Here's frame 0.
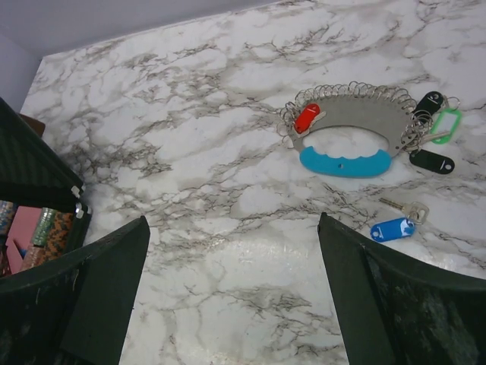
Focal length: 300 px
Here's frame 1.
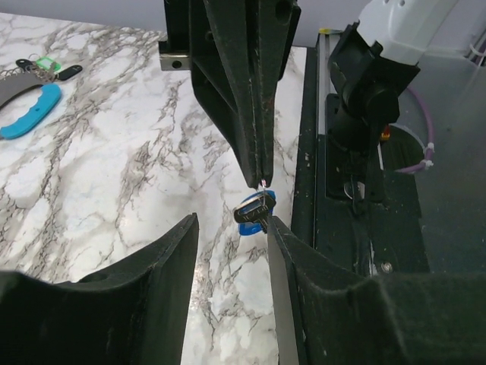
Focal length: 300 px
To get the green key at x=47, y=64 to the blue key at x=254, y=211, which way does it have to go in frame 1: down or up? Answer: Down
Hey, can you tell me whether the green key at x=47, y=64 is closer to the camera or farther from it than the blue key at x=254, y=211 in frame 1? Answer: Farther
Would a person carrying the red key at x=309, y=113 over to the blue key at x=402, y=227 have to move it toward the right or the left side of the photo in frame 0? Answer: Right
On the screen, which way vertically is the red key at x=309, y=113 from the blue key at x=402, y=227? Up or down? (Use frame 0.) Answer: Up
